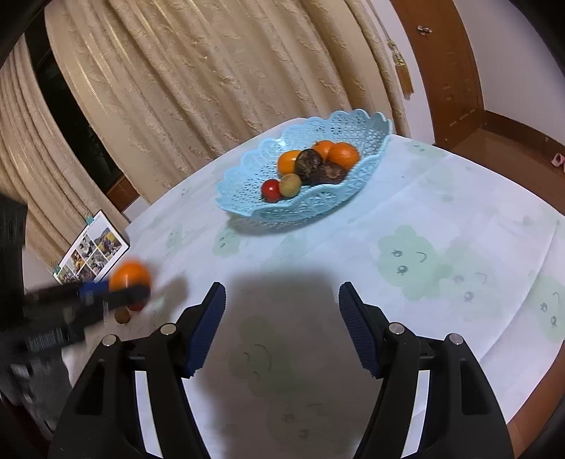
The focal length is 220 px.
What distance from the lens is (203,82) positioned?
0.65m

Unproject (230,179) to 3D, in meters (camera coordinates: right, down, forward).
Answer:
(-0.070, -0.072, 0.296)

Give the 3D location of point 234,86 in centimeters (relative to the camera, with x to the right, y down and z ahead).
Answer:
(-16.1, -51.1, 63.5)

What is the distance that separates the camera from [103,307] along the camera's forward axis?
0.09 m

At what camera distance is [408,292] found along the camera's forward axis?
125mm

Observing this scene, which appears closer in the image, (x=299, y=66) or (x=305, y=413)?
(x=305, y=413)

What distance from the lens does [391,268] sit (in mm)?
146

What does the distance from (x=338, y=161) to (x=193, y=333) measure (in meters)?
0.23

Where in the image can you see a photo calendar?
(93, 247)

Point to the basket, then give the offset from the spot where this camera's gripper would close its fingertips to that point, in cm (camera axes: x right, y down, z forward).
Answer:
[247, 177], offset (-4.9, -11.6, 18.4)

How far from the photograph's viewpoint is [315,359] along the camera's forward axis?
12.4 centimetres

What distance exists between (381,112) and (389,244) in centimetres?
93.5

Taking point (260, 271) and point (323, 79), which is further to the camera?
point (323, 79)

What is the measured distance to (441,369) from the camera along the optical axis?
0.05m

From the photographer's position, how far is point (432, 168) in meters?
0.19

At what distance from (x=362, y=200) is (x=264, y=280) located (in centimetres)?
12.9

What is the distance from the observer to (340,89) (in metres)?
0.76

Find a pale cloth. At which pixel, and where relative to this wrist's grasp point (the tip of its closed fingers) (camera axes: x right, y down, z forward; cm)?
[441, 219], offset (13.8, -4.6, 1.9)

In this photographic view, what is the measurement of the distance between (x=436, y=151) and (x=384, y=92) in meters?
0.81

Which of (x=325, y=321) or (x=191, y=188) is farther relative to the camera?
(x=191, y=188)
